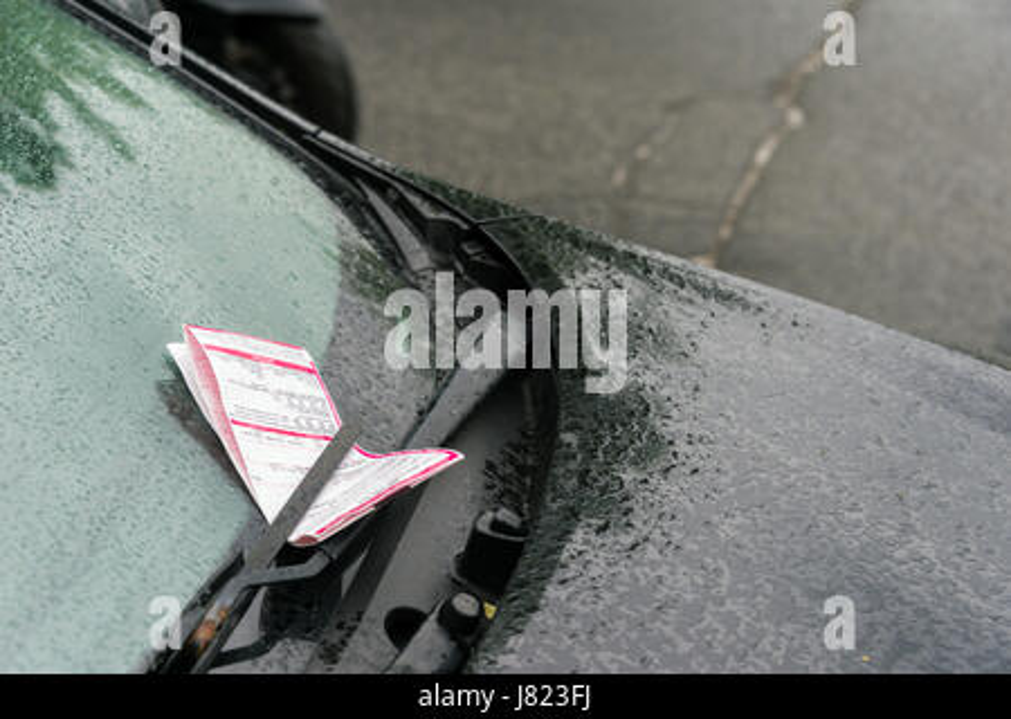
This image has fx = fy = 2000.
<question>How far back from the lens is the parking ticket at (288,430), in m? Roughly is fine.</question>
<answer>around 1.5 meters</answer>
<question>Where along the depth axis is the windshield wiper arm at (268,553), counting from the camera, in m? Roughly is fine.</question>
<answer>around 1.4 meters</answer>
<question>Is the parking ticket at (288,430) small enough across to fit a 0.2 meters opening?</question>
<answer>yes</answer>
